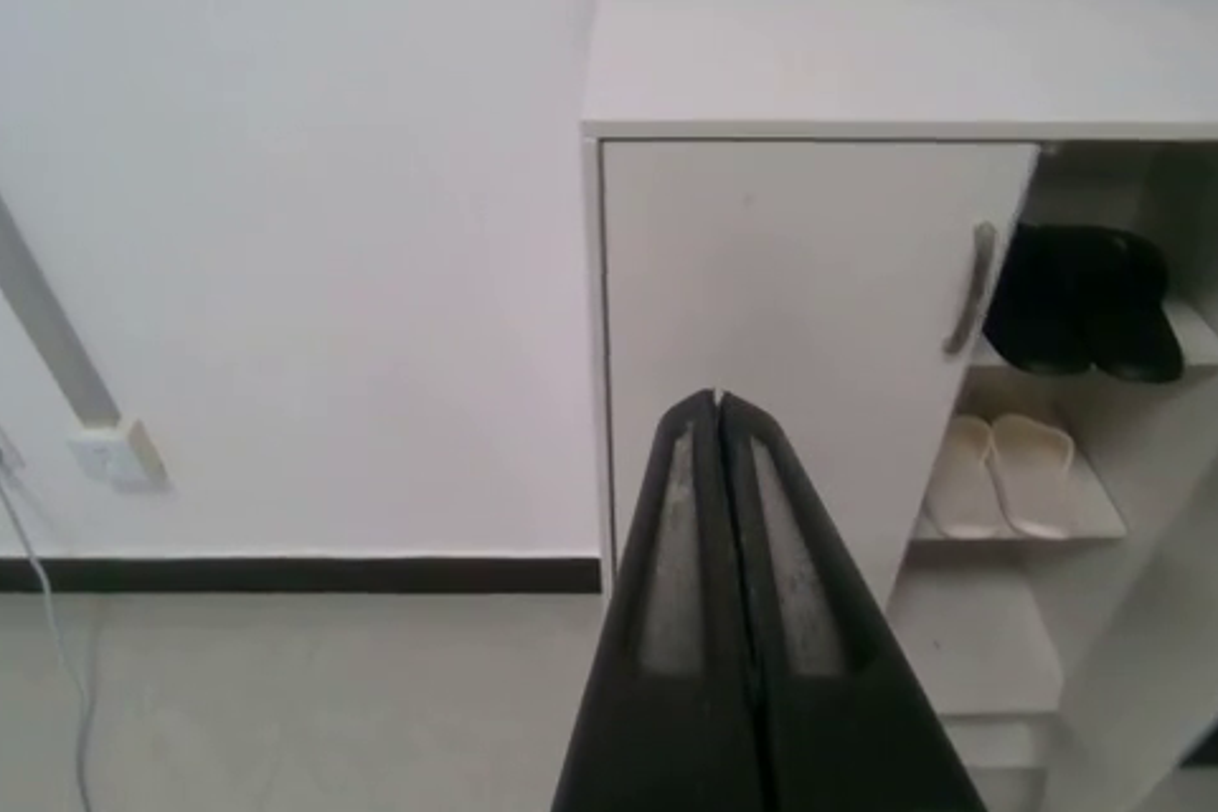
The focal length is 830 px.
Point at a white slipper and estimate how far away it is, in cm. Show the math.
Pixel: (1034, 447)
Edge pixels: (993, 475), (1067, 475)
Size in pixels = 1067 - 993 = 74 px
Real size ≈ 8.4 cm
Depth = focal length × real size / size in pixels = 830 × 8.4 / 74 = 94.2 cm
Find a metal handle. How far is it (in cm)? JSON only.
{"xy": [983, 229], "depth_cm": 54.2}
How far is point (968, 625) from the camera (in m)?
1.075
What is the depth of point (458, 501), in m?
1.149
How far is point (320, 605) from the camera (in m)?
1.249
